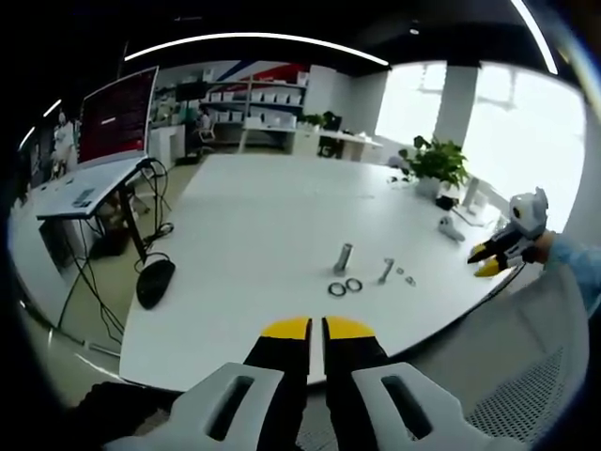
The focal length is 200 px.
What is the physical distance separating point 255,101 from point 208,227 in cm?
535.0

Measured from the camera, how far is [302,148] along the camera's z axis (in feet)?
9.97

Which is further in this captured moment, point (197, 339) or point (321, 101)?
point (321, 101)

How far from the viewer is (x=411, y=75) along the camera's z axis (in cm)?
264.9

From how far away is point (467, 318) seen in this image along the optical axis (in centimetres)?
31.6

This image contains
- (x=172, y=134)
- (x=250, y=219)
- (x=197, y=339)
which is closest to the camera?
(x=197, y=339)

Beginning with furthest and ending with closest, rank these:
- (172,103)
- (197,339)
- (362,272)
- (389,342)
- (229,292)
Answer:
1. (172,103)
2. (362,272)
3. (229,292)
4. (389,342)
5. (197,339)

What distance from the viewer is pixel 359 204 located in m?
0.71

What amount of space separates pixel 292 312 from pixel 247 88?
19.338ft

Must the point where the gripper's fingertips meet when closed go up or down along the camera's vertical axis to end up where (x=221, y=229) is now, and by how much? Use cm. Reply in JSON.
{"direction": "up", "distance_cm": 4.7}

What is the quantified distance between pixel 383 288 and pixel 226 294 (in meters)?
0.30

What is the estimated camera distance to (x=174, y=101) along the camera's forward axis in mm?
3067

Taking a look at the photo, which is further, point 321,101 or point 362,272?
point 321,101

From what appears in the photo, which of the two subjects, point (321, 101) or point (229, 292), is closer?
point (229, 292)

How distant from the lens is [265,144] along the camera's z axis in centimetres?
488.2

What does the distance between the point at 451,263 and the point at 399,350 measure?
363 mm

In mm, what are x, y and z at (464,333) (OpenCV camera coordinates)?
(316, 219, 282)

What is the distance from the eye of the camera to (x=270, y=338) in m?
0.08

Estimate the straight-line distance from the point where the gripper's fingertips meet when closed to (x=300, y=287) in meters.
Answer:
0.24

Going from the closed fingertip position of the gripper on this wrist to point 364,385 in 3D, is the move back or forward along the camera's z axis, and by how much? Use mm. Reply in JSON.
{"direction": "back", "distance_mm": 78}

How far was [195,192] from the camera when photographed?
599mm

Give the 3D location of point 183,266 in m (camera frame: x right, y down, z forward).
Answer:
(-0.260, 0.076, 0.331)

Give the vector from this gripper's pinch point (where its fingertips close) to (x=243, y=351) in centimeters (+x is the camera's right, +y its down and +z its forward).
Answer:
(-9.6, 12.4, 10.4)

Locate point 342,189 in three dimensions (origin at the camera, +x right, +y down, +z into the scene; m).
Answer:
(0.119, -0.161, 0.807)

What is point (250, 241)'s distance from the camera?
436mm

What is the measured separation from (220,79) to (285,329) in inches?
251.30

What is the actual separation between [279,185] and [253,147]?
4580 mm
